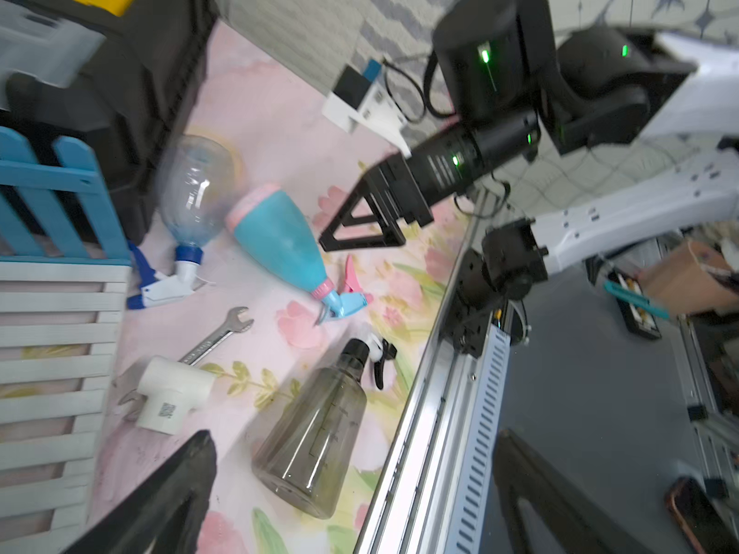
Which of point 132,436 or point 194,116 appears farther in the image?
point 194,116

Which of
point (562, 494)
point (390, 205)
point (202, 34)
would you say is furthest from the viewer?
point (202, 34)

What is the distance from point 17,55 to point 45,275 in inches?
7.26

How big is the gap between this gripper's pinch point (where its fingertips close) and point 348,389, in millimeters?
245

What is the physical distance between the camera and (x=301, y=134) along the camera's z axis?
0.56 metres

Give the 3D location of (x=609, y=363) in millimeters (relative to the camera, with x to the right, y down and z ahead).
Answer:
(442, 149, 602)

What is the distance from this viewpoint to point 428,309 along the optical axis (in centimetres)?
49.6

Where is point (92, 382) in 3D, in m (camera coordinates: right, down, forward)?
(-0.254, 0.090, 0.273)

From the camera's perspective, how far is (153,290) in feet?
1.08

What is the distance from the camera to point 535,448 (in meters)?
0.46

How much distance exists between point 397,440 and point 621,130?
35.7 centimetres

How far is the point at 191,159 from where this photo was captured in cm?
34.2

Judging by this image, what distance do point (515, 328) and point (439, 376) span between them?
0.616 feet

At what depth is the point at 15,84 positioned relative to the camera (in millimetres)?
200

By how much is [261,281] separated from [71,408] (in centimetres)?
21.1

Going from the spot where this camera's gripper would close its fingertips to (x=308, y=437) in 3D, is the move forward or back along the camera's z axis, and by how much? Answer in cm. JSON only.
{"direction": "forward", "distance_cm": 19.1}

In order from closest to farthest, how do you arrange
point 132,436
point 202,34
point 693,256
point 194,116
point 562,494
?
point 562,494, point 132,436, point 202,34, point 194,116, point 693,256

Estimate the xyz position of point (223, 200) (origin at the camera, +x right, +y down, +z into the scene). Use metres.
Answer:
(-0.183, -0.090, 0.376)

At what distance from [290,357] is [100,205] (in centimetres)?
23.6

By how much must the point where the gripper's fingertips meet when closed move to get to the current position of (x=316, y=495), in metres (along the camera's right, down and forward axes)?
(-0.042, 0.127, 0.173)

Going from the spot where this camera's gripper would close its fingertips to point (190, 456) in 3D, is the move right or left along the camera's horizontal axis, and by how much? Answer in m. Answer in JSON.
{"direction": "left", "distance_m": 0.042}

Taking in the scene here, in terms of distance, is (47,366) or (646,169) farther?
(646,169)

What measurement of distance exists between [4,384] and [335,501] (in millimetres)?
299

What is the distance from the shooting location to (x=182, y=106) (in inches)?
14.46

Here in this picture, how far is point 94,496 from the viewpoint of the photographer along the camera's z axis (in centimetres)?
25.4

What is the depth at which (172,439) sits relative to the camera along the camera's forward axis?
0.959 feet
